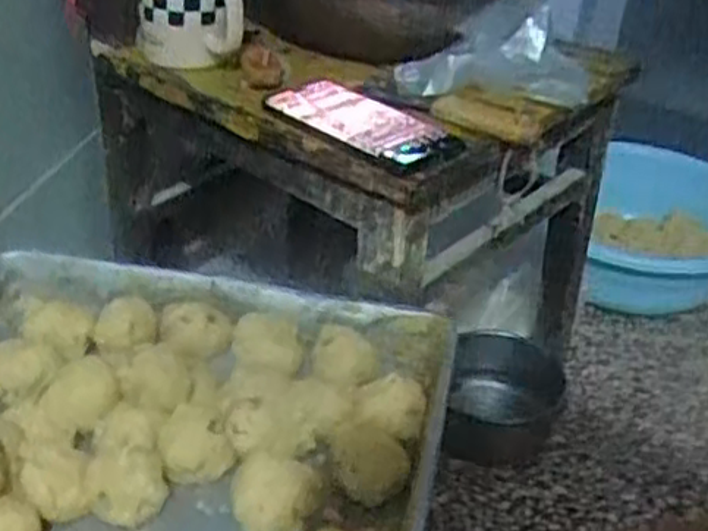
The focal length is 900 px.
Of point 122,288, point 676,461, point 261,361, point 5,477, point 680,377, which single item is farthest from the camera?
point 680,377

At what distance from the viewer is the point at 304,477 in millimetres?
573

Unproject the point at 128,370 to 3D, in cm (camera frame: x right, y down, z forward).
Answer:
(-15.2, 7.0, 60.8)

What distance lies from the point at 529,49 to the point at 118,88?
15.31 inches

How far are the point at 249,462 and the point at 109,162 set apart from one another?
443 millimetres

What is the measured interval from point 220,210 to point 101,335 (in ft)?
1.775

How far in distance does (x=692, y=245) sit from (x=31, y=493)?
1.150m

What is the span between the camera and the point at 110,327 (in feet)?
2.259

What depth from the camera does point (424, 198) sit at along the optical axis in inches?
26.59

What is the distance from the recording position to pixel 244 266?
1312 mm

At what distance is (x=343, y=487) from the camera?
58.1 cm

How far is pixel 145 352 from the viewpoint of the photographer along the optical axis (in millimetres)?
612

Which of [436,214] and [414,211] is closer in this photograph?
[414,211]

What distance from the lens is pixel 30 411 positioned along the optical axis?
0.613m

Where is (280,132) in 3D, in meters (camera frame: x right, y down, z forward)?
(-0.059, -0.107, 0.727)

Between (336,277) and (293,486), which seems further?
(336,277)

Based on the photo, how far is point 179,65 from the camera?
831 millimetres

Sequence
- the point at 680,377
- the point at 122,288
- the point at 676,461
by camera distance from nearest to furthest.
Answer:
1. the point at 122,288
2. the point at 676,461
3. the point at 680,377

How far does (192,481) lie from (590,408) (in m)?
0.621

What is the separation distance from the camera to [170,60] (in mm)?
832

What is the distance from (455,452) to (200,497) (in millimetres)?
453

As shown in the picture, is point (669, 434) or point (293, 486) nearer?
point (293, 486)

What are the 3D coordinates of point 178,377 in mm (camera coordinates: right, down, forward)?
(-119, 76, 610)
